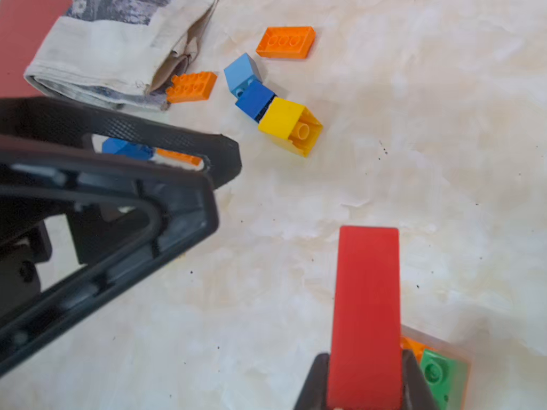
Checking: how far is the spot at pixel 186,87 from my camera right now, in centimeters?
Estimated at 46 cm.
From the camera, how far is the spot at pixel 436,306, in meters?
It's roughly 0.21 m from the lens.
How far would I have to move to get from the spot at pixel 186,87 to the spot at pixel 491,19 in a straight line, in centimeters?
Straight line: 34 cm.
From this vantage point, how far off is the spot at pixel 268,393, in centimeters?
The depth is 26 cm.
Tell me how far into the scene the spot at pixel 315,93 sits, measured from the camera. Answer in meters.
The spot at pixel 315,93 sits about 0.34 m away.
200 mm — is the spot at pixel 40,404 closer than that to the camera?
No
